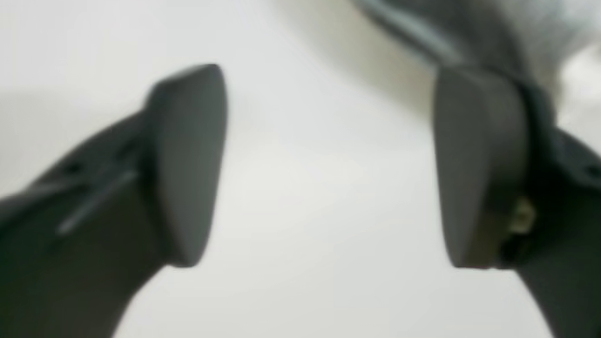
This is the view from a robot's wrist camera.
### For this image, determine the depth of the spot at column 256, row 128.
16.6cm.

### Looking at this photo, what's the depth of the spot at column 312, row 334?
Approximately 20.3cm.

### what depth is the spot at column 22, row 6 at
Close to 15.4cm.

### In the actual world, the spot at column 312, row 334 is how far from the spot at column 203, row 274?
My estimate is 5.1cm.

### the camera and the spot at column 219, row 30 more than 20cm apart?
nope

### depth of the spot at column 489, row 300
That's 19.1cm.

